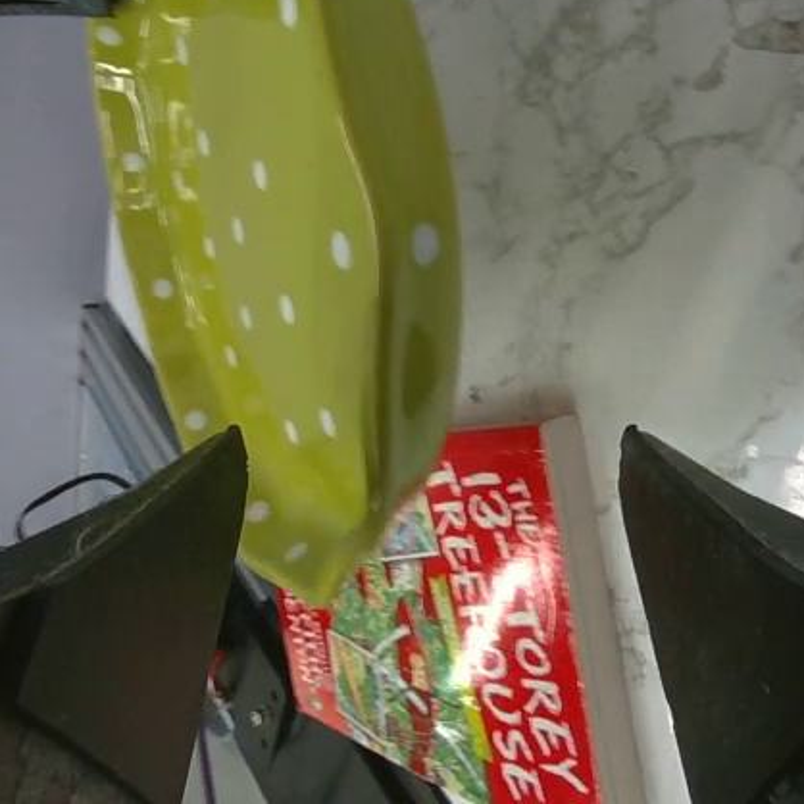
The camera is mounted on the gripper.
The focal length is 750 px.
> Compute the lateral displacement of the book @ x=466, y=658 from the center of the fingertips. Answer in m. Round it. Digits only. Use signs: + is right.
+0.01
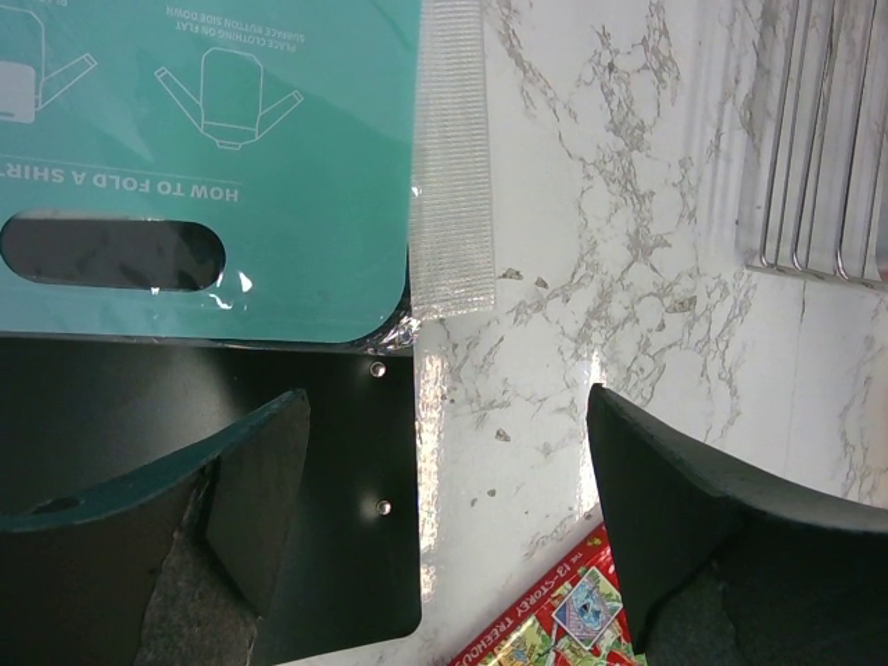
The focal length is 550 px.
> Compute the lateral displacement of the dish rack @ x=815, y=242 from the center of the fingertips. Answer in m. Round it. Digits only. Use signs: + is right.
+0.25
